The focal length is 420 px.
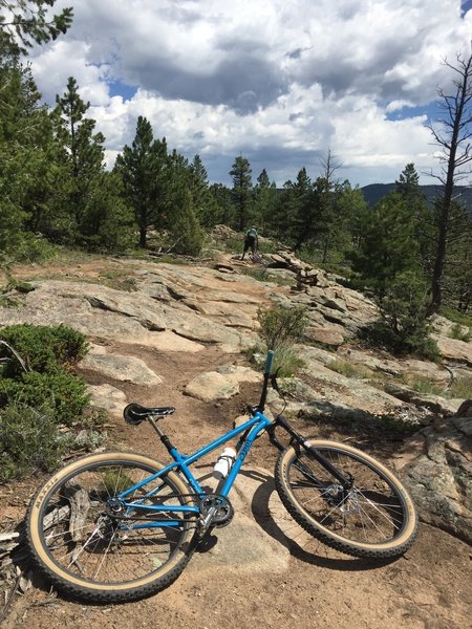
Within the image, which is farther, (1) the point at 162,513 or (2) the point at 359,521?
(2) the point at 359,521

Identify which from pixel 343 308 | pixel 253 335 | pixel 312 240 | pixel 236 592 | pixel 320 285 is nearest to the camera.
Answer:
pixel 236 592

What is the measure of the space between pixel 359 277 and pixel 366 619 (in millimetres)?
27593

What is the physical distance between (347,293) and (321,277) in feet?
8.41

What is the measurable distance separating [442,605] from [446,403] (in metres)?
4.91

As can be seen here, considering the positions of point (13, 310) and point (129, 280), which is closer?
point (13, 310)

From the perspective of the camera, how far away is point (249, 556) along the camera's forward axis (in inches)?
140

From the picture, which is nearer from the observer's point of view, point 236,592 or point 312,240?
point 236,592

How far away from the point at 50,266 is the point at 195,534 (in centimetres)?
1481

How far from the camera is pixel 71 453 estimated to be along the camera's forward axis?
15.2 ft

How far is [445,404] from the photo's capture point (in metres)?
7.51

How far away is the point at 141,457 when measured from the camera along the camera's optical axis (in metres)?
3.43

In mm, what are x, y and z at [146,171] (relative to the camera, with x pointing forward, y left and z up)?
(24750, 5302, 8464)

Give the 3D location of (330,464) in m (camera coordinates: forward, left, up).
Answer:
(3.85, -0.87, -1.38)

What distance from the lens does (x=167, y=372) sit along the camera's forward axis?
7.96m

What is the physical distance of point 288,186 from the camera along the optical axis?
5291 cm

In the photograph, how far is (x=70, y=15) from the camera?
9766 millimetres

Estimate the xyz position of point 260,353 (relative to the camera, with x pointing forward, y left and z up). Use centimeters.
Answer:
(900, -53, -85)

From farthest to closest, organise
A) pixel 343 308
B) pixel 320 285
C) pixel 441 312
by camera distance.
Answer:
1. pixel 441 312
2. pixel 320 285
3. pixel 343 308

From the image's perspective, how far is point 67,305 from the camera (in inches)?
392

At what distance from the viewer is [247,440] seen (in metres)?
3.84

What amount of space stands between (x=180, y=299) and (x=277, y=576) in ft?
38.3

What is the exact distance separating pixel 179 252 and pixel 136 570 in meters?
25.2
